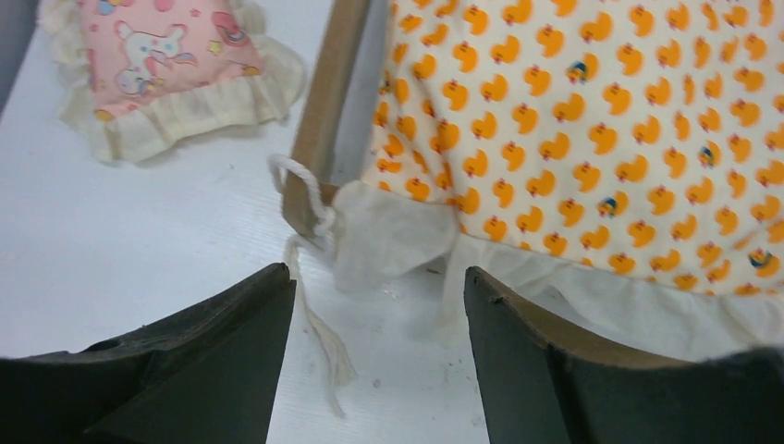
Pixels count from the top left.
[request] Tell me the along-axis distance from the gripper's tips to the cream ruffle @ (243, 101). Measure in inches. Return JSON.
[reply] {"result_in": 8.1}
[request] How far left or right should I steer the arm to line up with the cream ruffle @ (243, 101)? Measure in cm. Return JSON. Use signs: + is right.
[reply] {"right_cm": -11.8}
